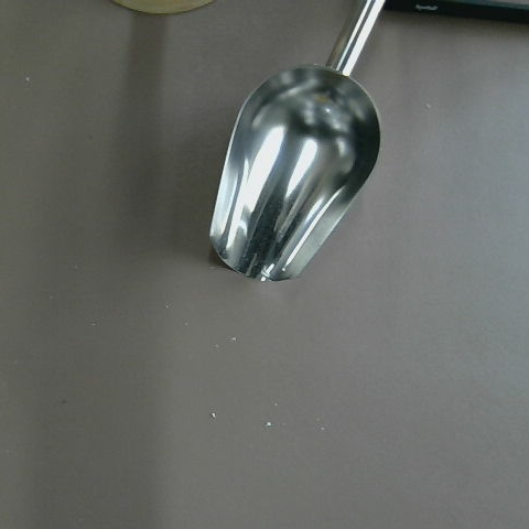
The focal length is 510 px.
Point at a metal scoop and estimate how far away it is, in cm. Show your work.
Pixel: (304, 142)
Edge pixels: (239, 117), (377, 154)
Size in pixels = sqrt((377 - 239)**2 + (154 - 117)**2) = 143 px
Physical size ~ 9.6 cm
Distance = focal length * physical size / size in pixels = 510 * 9.6 / 143 = 34.2 cm
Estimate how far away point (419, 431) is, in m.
0.360
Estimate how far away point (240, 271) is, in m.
0.361
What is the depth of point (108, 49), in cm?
38.5
